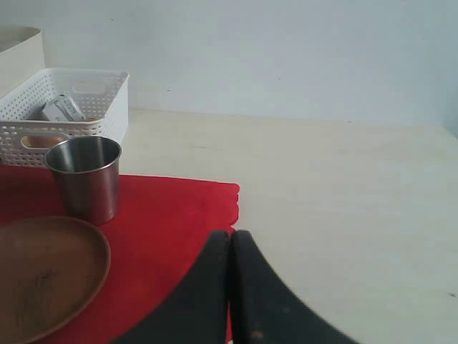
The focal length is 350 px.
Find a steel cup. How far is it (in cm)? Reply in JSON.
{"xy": [86, 175], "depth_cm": 35.2}
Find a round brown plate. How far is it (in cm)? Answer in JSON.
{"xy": [44, 275], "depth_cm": 33.0}
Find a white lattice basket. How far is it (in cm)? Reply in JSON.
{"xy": [113, 115], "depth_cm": 50.2}
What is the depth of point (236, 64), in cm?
64.6
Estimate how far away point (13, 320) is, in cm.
28.8
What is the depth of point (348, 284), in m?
0.36
